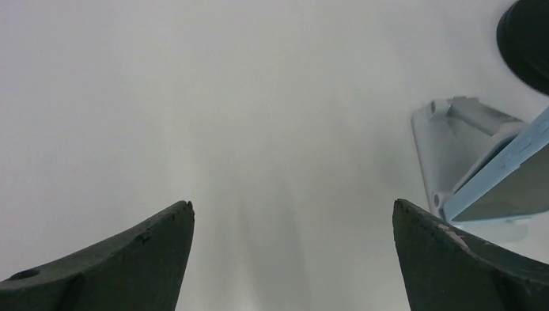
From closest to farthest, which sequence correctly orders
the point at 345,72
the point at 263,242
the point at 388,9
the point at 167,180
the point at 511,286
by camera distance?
the point at 511,286 → the point at 263,242 → the point at 167,180 → the point at 345,72 → the point at 388,9

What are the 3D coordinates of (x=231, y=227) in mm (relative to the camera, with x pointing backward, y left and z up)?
(-246, 31, -52)

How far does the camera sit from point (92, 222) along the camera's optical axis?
0.253m

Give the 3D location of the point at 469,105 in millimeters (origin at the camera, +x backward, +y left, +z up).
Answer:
(-235, -139, 36)

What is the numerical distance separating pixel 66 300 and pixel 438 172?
24.8cm

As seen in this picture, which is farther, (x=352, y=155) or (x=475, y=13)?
(x=475, y=13)

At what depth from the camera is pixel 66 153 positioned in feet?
0.898

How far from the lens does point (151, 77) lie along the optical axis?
29.6cm

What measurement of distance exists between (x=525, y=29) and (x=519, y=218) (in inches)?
6.66

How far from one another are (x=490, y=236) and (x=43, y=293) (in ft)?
0.859

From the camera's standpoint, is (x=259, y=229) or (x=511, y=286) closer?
(x=511, y=286)

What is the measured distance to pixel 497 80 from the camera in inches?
11.09

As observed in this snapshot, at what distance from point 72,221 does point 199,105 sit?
4.98 inches

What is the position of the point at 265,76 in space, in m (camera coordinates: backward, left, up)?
(-0.292, 0.007, 0.067)

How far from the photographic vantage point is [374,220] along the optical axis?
0.243 metres

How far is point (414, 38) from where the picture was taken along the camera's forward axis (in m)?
0.300

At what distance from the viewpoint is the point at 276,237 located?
24.3 centimetres

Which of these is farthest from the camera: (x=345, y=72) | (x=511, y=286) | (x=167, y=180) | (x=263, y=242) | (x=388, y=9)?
(x=388, y=9)

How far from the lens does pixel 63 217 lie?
255 millimetres

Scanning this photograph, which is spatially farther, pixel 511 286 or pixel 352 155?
pixel 352 155

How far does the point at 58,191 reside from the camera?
262 millimetres

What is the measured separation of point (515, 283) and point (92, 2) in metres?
0.380

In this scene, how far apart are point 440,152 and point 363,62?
3.95 inches
